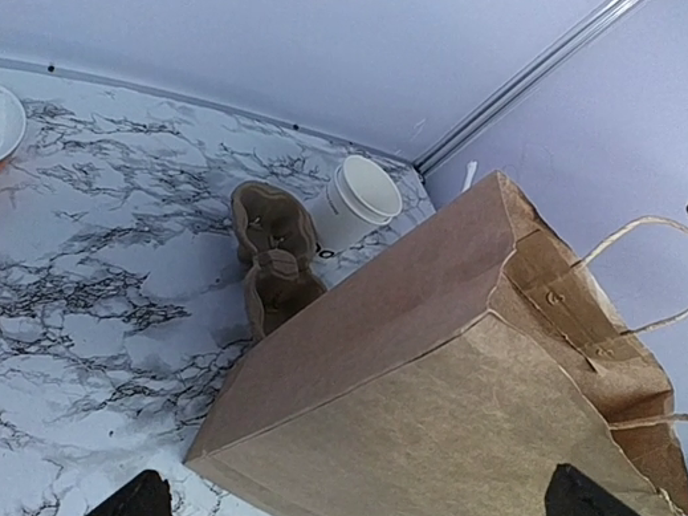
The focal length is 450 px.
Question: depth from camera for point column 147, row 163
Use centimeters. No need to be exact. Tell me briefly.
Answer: From the viewpoint of this photo, point column 147, row 163 is 48 cm away.

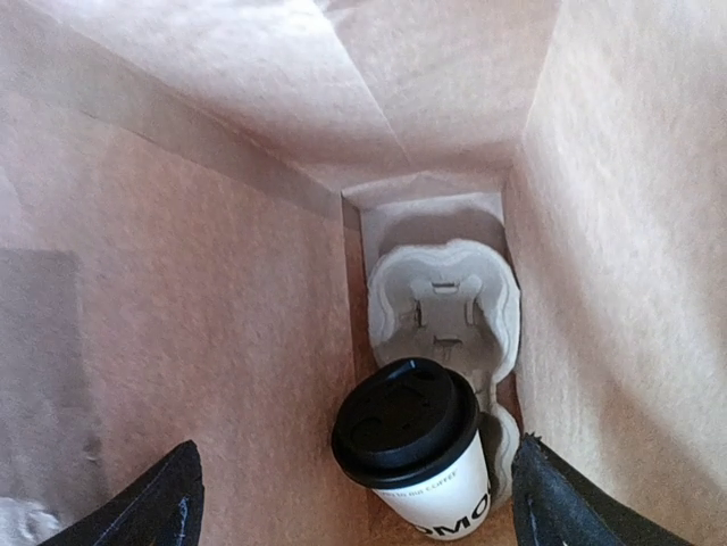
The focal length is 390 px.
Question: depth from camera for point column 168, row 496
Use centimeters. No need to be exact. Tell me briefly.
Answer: From the viewpoint of this photo, point column 168, row 496 is 7 cm away.

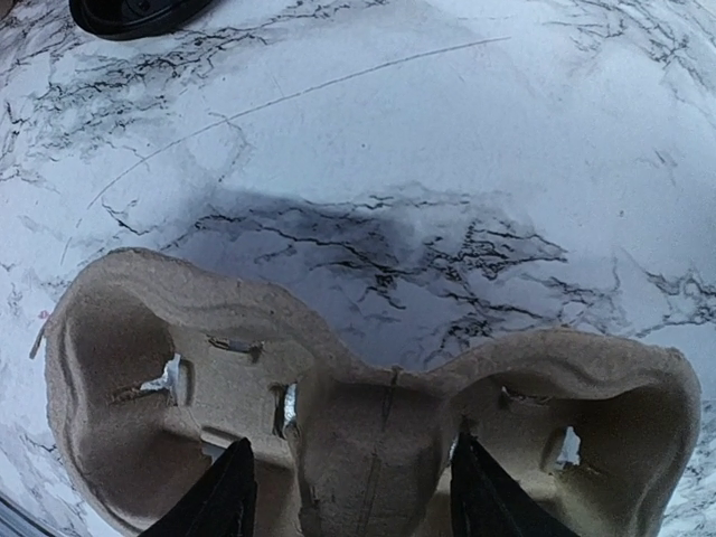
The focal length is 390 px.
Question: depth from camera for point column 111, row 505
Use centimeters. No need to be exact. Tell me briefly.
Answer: From the viewpoint of this photo, point column 111, row 505 is 9 cm away.

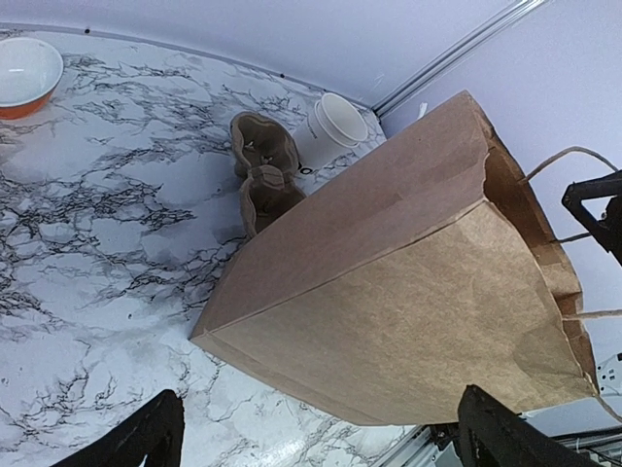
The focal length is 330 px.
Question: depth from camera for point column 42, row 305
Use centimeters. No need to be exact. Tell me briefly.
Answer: From the viewpoint of this photo, point column 42, row 305 is 23 cm away.

